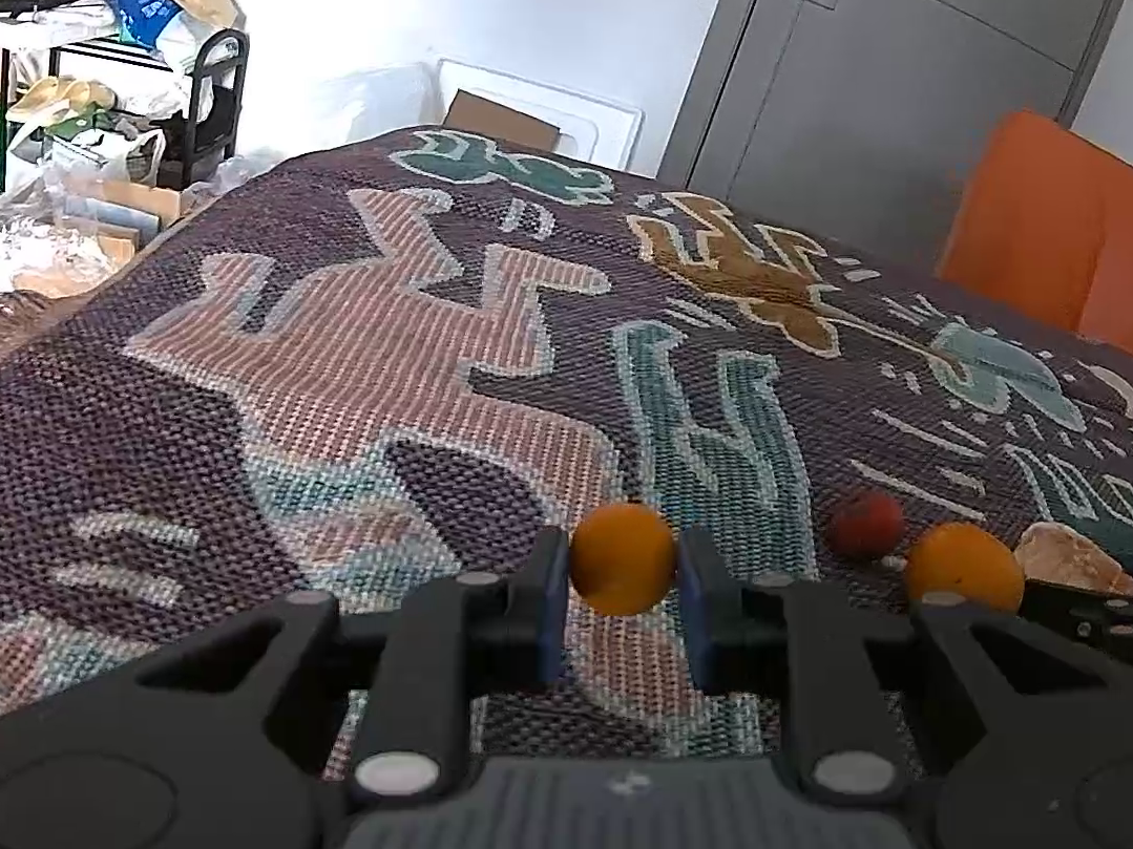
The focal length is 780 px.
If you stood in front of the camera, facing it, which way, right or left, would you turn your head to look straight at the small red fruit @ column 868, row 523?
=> Left.
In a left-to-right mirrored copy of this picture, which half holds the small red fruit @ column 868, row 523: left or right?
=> Left.
